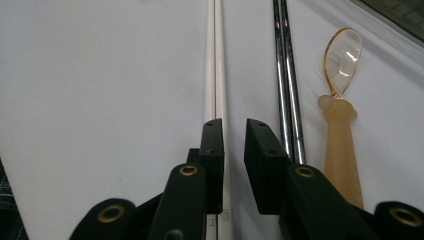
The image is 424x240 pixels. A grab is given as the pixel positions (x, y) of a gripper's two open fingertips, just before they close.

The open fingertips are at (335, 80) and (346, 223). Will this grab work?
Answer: No

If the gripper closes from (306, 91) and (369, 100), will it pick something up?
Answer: No

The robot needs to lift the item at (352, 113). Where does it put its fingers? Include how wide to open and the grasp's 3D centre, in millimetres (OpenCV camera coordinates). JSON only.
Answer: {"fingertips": [[304, 141], [373, 154]], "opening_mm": 37, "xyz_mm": [70, 15, 119]}

